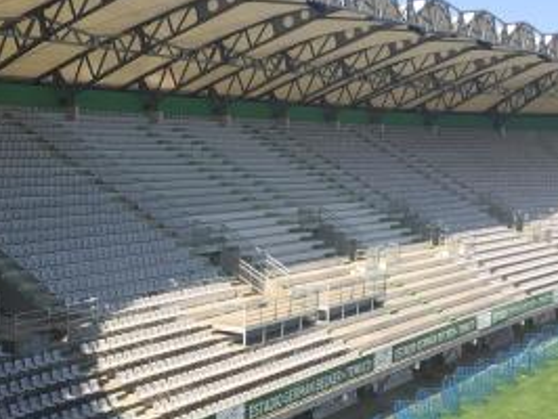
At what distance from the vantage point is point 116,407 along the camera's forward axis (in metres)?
19.8

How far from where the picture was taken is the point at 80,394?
19.5 metres

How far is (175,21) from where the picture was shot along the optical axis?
28304mm

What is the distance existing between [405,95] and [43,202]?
82.8ft

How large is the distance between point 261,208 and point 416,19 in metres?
7.66

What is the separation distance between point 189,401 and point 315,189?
18971 mm

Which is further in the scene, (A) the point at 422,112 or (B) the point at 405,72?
(A) the point at 422,112

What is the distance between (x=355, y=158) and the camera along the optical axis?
45.5m

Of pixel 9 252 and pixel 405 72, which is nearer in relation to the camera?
pixel 9 252

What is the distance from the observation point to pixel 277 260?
31.0 metres

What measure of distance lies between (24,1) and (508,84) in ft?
106

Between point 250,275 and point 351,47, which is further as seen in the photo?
point 351,47

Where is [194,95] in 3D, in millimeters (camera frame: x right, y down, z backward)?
(-3154, -4228, -38660)

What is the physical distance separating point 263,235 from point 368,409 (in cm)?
732

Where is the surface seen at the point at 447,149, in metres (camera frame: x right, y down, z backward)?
(8.24, -2.92, -53.14)

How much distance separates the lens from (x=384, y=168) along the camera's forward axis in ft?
152

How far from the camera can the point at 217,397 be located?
22048 mm

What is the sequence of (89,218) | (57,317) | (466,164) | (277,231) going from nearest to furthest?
(57,317) → (89,218) → (277,231) → (466,164)

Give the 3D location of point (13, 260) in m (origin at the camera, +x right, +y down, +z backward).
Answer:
(-5.99, 1.15, -23.04)

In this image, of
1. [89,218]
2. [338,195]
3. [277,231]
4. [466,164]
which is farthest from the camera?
[466,164]

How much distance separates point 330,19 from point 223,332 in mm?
10729

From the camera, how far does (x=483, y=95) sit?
174 ft

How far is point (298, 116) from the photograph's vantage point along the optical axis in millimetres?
45843
